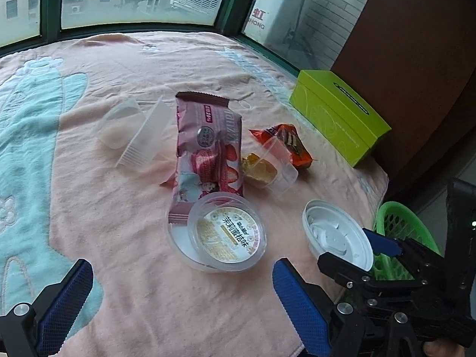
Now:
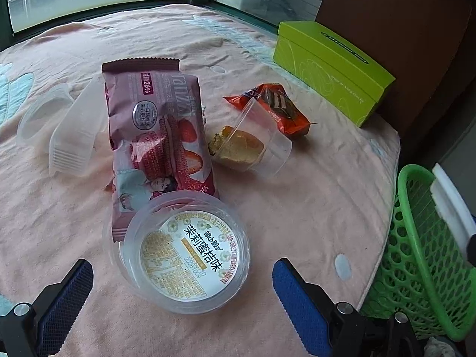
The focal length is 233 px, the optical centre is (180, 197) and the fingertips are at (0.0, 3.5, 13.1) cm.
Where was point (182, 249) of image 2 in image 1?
[221, 231]
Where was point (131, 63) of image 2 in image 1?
[197, 95]
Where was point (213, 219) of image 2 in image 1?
[243, 214]
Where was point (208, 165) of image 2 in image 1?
[241, 179]
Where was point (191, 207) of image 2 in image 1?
[230, 204]
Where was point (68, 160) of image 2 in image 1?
[137, 157]
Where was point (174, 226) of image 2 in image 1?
[215, 217]
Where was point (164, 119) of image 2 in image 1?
[217, 142]
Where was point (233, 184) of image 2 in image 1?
[252, 196]
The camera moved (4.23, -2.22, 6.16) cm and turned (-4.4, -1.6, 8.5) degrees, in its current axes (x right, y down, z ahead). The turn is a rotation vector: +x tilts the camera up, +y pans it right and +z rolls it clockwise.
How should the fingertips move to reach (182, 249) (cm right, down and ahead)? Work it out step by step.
Same point in image 1: (221, 231)
Lens distortion: small
Without the rotation = (221, 231) rotated by (4.4, 1.6, -8.5) degrees = (231, 206)
Parallax in x = 231 - 182 = 49 px
Pixels from centre = 231 - 180 = 51 px
Depth = (focal length * move right - pixels from centre * move ahead) / parallax = (233 * 4.23 - 51 * 6.16) / 49 = (985.59 - 314.16) / 49 = 671.43 / 49 = 13.7 cm
Right of the camera = (x - centre x) * depth / focal length = (182 - 180) * 13.7 / 233 = 0.1 cm
Down from the camera = (y - centre y) * depth / focal length = (249 - 197) * 13.7 / 233 = 3.1 cm
Offset = (right, down, depth) - fingertips = (0.1, 3.1, 13.7) - (0.0, 3.5, 13.1) = (0.1, -0.4, 0.6) cm
Between the fingers? maybe
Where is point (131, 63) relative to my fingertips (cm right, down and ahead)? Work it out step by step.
Same point in image 1: (197, 95)
Lens distortion: too large to triangulate
Depth ≈ 14.8 cm
Right of the camera ≈ -3.7 cm
Down from the camera ≈ -9.9 cm
Offset = (right, down, depth) - fingertips = (-3.7, -9.9, 14.8) - (0.0, 3.5, 13.1) = (-3.7, -13.4, 1.7) cm
Between the fingers? no
